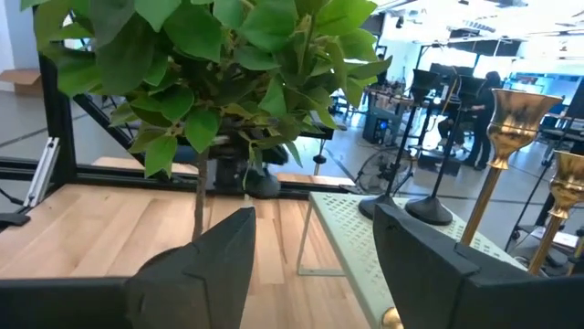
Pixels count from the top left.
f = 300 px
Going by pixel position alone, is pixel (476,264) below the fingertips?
yes
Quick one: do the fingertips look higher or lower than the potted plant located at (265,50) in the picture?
lower
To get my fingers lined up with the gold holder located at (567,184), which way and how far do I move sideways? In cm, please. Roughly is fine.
right by 18 centimeters
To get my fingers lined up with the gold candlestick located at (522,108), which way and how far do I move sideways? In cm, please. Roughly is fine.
right by 12 centimeters
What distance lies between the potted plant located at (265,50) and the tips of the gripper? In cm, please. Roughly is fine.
roughly 11 centimeters
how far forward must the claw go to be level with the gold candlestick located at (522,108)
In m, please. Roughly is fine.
roughly 0.07 meters
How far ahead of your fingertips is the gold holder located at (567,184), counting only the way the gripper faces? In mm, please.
roughly 88 millimeters
